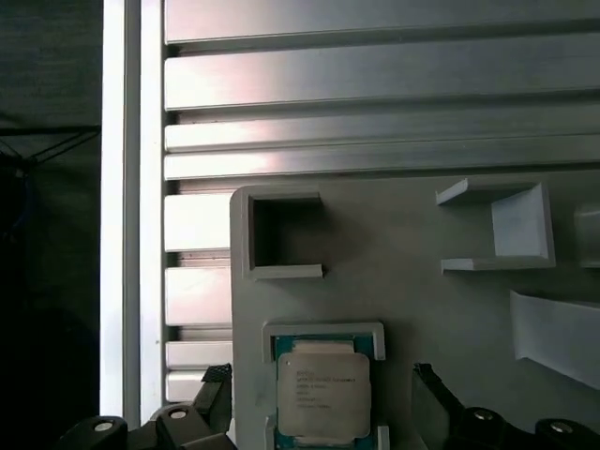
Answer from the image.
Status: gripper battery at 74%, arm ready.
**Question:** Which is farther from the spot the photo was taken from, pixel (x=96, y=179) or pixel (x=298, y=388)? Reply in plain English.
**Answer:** Pixel (x=96, y=179).

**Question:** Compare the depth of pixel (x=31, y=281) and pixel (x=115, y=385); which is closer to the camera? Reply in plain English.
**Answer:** Pixel (x=115, y=385).

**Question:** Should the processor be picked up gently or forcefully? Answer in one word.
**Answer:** Gently

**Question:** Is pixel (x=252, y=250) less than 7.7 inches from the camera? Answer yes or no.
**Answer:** yes

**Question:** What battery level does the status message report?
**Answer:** The gripper battery is at 74%.

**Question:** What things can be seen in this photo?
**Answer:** A computer processor in a grey holder, a grey plate with raised brackets, a ribbed metal surface and dark gripper fingers are in view.

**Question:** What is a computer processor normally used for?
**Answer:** It carries out the instructions of programs in a computer.

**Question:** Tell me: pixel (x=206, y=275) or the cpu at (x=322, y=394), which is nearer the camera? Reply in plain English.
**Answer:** The cpu at (x=322, y=394).

